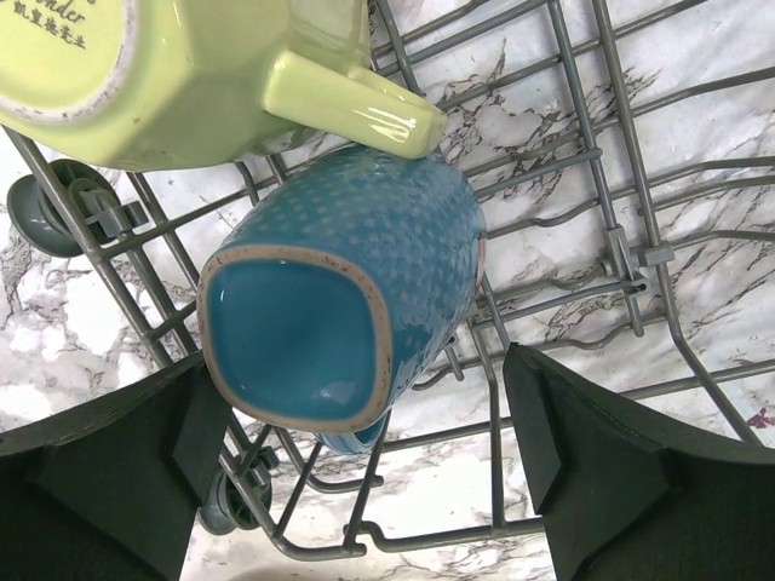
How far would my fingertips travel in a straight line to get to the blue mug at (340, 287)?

4.9 centimetres.

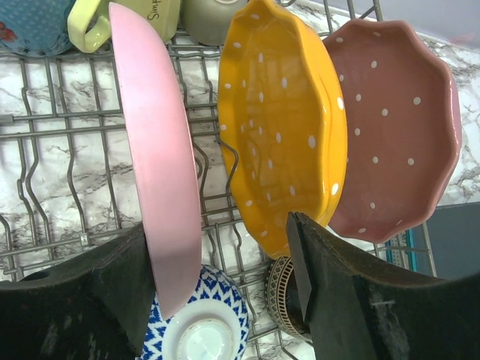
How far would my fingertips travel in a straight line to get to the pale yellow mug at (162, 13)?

21.1 centimetres.

